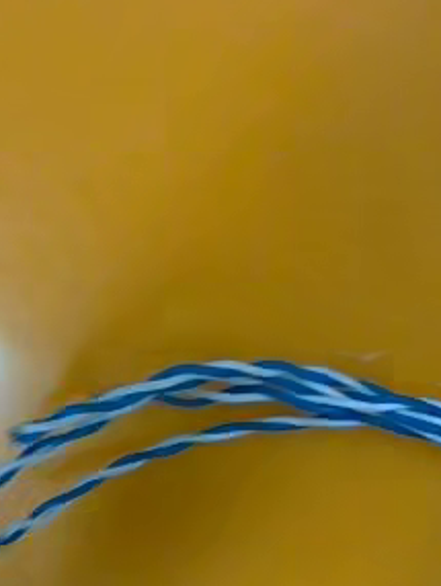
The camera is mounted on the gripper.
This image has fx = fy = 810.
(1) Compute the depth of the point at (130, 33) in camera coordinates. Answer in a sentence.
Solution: Relative to the camera, the point at (130, 33) sits at a depth of 10.6 cm.
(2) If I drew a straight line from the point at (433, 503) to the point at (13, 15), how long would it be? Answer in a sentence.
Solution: The Euclidean distance from the point at (433, 503) to the point at (13, 15) measures 8.9 cm.
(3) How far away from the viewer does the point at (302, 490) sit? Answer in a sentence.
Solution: The distance from the camera to the point at (302, 490) is 12.1 cm.
